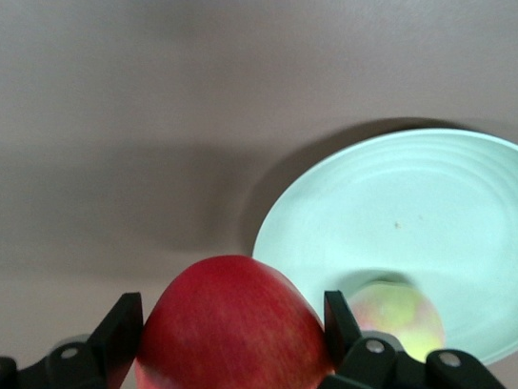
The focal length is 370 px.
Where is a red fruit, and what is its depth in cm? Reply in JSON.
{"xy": [230, 330], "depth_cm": 12.1}
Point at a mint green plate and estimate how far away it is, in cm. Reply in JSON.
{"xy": [448, 213], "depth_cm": 25.3}
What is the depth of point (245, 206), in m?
0.273
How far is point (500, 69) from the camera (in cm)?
21.5
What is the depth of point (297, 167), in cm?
25.5
